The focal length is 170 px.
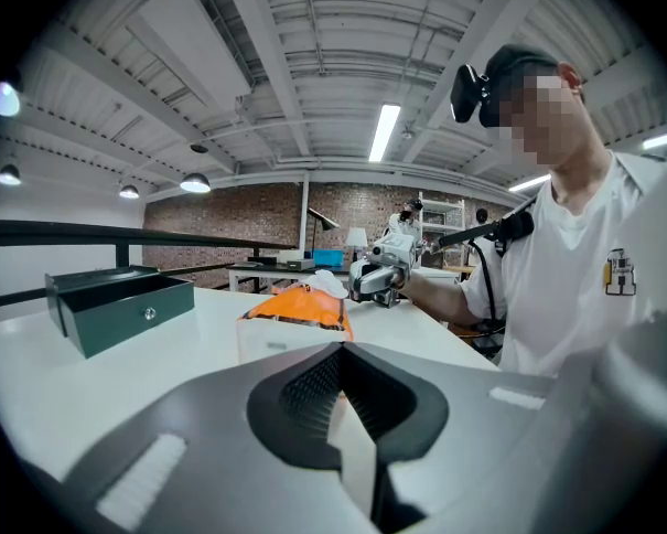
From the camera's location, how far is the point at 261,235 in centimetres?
337.4

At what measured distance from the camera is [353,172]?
10.189ft

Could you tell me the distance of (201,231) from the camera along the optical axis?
341.1cm

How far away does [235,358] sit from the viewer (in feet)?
0.58

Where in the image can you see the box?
(301,311)

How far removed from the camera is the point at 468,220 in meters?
3.12

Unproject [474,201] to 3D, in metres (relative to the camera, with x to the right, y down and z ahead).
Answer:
(3.401, -1.574, 3.094)

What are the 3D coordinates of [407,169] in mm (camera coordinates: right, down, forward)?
(1418, -1891, 2757)

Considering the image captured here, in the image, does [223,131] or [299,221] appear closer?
[223,131]

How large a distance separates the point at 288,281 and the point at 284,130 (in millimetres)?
2683

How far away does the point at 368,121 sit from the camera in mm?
1859

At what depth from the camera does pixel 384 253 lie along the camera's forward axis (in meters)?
0.34

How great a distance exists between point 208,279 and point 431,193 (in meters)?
5.28

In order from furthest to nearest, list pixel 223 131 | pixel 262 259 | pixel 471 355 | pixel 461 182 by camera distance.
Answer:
1. pixel 461 182
2. pixel 223 131
3. pixel 262 259
4. pixel 471 355

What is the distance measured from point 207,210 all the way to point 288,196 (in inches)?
81.72

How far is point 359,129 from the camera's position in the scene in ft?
7.29

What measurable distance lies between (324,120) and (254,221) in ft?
7.99
